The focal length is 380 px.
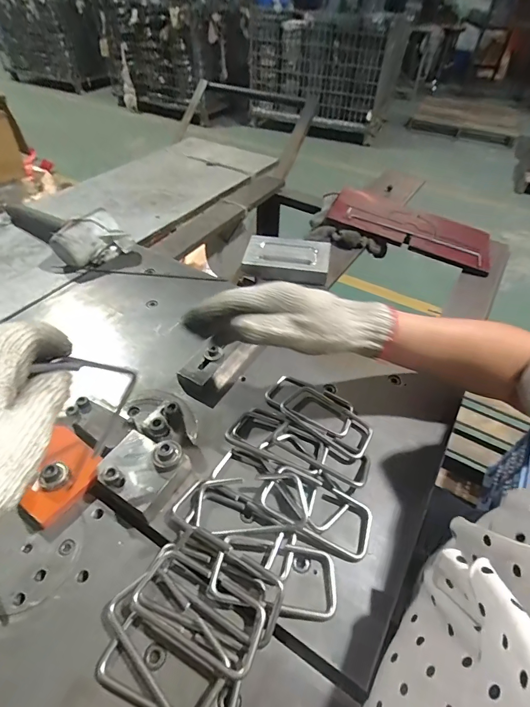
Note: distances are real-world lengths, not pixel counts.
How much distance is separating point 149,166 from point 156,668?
1.060 metres

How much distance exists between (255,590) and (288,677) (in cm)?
6.2

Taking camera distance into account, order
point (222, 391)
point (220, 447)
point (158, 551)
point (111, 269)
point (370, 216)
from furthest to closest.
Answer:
point (370, 216) > point (111, 269) > point (222, 391) > point (220, 447) > point (158, 551)

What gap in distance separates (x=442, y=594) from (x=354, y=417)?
186 mm

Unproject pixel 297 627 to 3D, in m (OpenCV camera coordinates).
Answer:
(0.026, 0.222, 0.304)

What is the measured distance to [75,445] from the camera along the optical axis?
15.76 inches

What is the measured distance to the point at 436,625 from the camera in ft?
0.907

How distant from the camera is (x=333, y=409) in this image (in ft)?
1.476

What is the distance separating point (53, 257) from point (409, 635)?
2.375ft

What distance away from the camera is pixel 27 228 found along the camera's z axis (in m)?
0.731

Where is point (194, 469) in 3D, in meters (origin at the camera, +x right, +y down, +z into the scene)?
(-0.074, 0.122, 0.395)

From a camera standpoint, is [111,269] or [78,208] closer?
[111,269]

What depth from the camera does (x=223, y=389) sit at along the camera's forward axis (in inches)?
18.48

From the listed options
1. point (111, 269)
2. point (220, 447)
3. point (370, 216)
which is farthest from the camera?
point (370, 216)

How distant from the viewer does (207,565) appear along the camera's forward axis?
13.07 inches

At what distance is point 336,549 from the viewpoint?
343mm

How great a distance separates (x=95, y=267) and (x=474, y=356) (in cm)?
59.6

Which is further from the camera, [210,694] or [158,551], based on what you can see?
[158,551]

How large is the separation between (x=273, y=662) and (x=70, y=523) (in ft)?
0.710

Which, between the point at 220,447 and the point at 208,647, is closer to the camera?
the point at 208,647

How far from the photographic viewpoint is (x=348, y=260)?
27.00 inches

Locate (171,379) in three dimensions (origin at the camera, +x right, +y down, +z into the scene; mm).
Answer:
(-117, 33, 473)

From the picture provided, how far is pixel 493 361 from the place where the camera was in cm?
39.0
